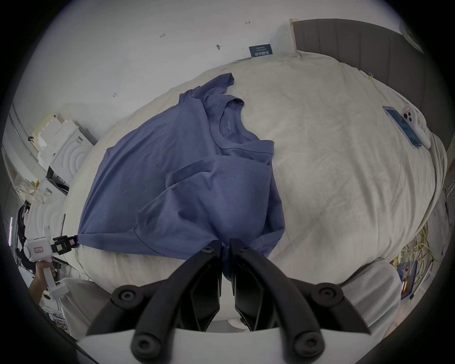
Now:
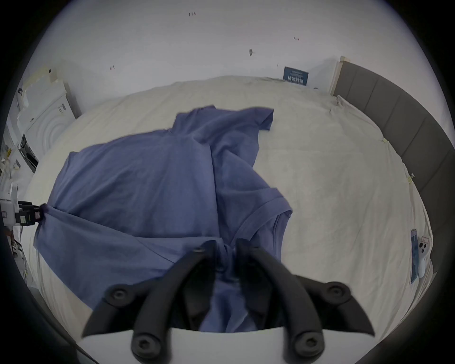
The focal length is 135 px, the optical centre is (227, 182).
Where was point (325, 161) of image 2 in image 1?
[270, 83]
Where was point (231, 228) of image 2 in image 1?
[213, 115]
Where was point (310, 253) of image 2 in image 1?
[260, 113]
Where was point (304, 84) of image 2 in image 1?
[270, 53]
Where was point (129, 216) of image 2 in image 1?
[163, 136]
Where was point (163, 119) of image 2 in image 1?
[172, 103]
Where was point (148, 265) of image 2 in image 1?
[174, 145]
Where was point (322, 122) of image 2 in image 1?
[274, 69]
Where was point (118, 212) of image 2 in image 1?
[157, 139]
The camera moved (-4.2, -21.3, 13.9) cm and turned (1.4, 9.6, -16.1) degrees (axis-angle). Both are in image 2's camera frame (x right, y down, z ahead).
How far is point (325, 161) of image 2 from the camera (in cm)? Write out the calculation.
Same point in image 1: (270, 83)
Lens distortion: too large to triangulate
Depth by eye ≈ 21.8 cm
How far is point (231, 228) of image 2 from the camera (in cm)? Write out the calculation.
Same point in image 1: (213, 115)
Lens distortion: too large to triangulate
Depth by eye ≈ 14.8 cm
